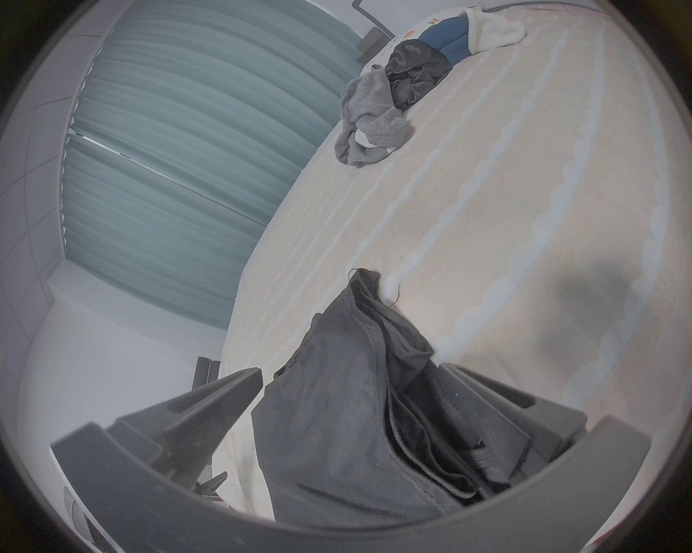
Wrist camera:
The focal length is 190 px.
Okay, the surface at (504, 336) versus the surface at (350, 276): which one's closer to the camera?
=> The surface at (504, 336)
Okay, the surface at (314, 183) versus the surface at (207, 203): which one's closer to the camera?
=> The surface at (314, 183)
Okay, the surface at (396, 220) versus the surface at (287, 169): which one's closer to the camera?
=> The surface at (396, 220)
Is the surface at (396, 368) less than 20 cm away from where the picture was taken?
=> Yes
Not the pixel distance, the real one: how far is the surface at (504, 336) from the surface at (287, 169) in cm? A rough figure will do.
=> Approx. 158 cm
